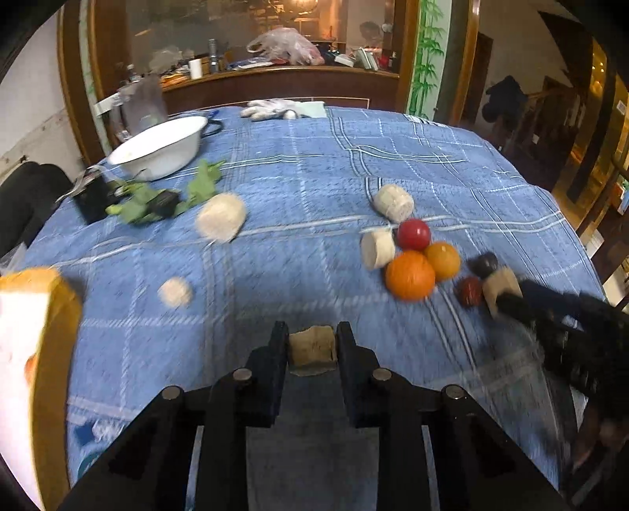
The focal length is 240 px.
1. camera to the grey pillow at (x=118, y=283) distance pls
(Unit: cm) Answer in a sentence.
I don't see the grey pillow anywhere in the frame.
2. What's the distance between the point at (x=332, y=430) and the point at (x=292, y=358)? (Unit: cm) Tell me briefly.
About 5.0 cm apart.
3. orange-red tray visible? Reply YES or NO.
NO
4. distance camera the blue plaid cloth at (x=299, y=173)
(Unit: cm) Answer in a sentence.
That's 25.9 cm.
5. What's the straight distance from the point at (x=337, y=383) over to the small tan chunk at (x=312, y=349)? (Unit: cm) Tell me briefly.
Estimated: 4.0 cm.
